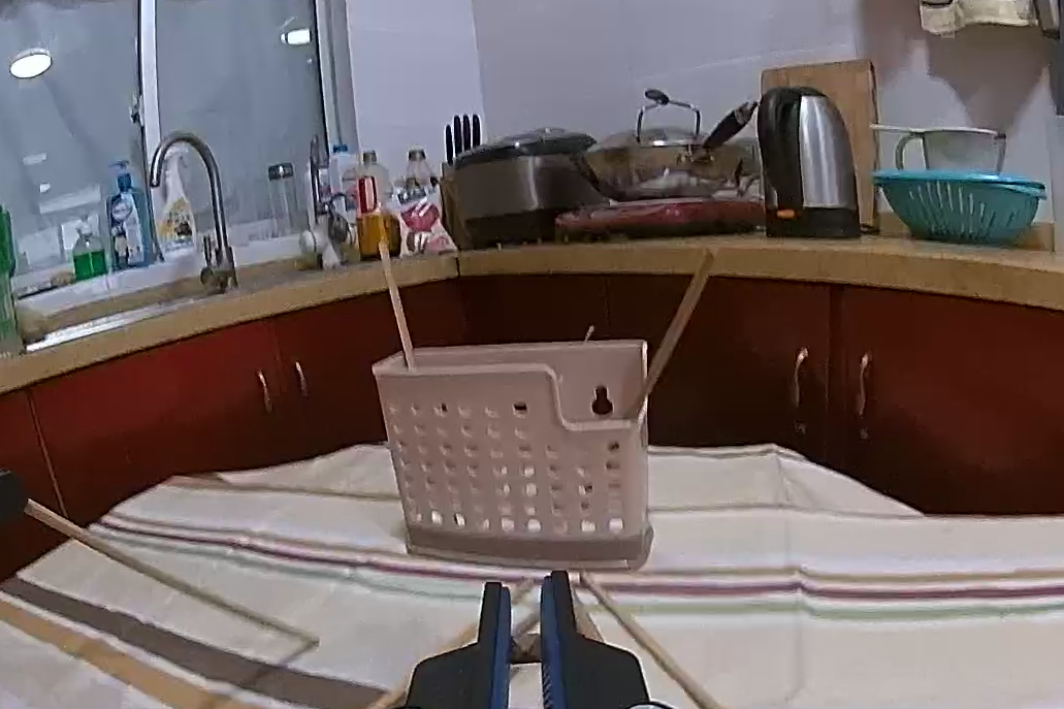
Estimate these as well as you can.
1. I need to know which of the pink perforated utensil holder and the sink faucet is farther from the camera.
the sink faucet
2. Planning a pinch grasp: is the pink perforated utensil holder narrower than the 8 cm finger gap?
no
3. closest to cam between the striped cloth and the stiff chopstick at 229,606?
the striped cloth
